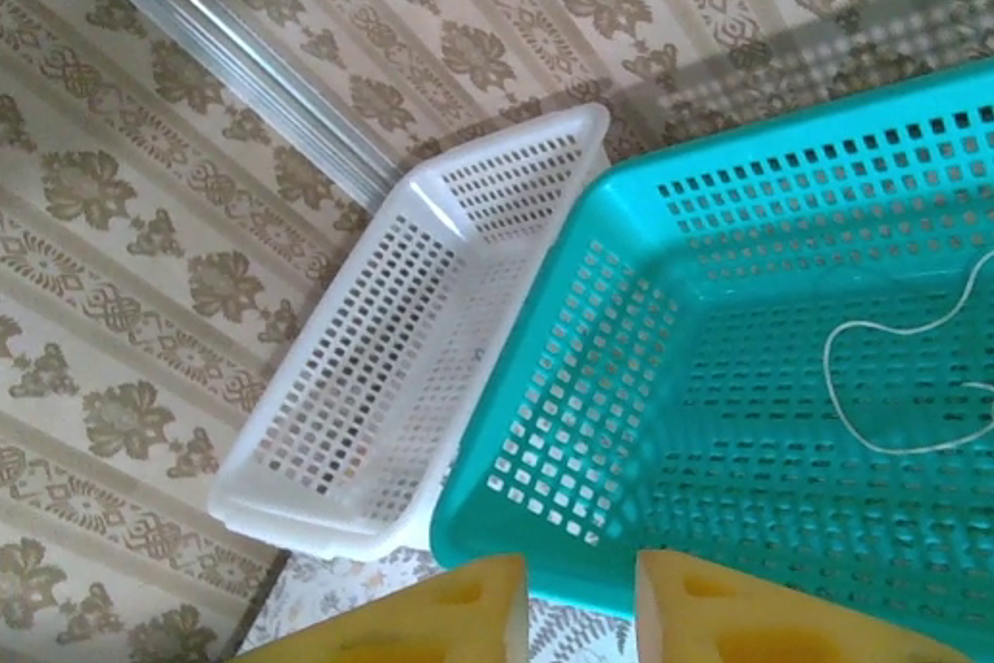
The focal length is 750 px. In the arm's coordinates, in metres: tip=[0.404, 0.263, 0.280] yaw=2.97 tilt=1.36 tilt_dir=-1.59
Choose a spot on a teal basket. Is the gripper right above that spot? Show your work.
Teal basket: at (654, 416)
Going straight down, the gripper lands: below the image
Error right in the image ≈ -0.115 m
Error up in the image ≈ 0.258 m
Image right, in the arm's axes = (cos(yaw), sin(yaw)) = (cos(2.97), sin(2.97)) = (-0.985, 0.171)
Image up, in the arm's axes = (-sin(yaw), cos(yaw)) = (-0.171, -0.985)
Move = error right × image right + error up × image up = -0.115 × (-0.985, 0.171) + 0.258 × (-0.171, -0.985) = (0.069, -0.274) m
Target = tip + move = (0.404, 0.263) + (0.069, -0.274) = (0.473, -0.011) m
Distance to move = √(0.069² + (-0.274)²) = 0.283 m
Lined up (within 0.02 m)? 0.283 ≥ 0.02, so no
